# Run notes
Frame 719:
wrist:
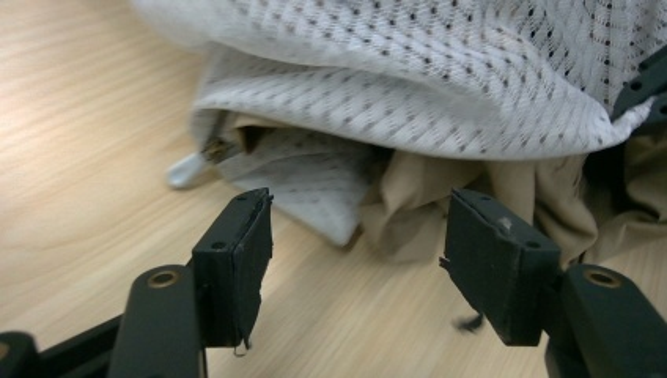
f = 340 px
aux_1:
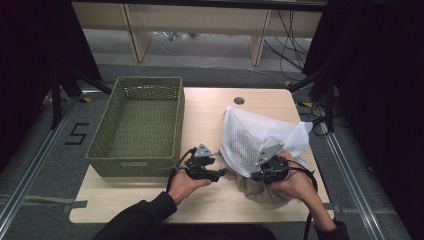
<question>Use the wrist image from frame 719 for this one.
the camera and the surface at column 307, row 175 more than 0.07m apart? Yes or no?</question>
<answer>Yes.</answer>
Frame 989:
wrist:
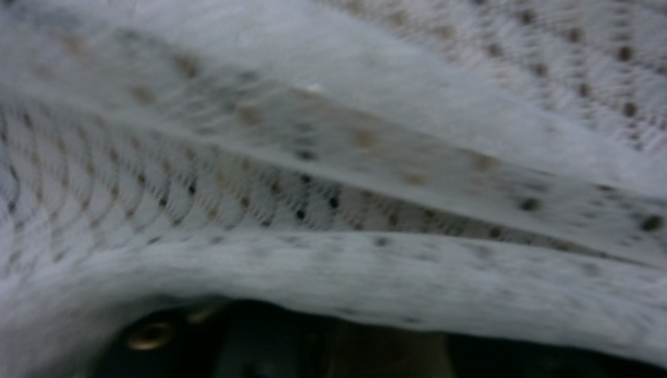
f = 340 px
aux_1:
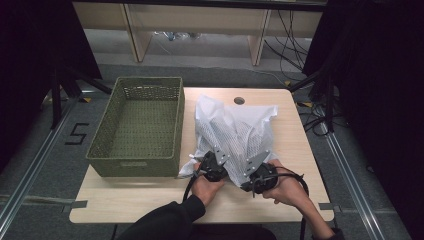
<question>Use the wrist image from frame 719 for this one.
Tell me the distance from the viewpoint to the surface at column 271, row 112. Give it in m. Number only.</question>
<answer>0.128</answer>
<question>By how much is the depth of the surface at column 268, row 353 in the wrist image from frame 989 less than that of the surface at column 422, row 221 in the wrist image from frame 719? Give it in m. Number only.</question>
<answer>0.111</answer>
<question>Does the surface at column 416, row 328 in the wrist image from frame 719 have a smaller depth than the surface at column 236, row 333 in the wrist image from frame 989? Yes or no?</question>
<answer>No.</answer>
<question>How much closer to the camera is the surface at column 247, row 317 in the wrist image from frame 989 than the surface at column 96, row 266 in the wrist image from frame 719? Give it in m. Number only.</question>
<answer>0.068</answer>
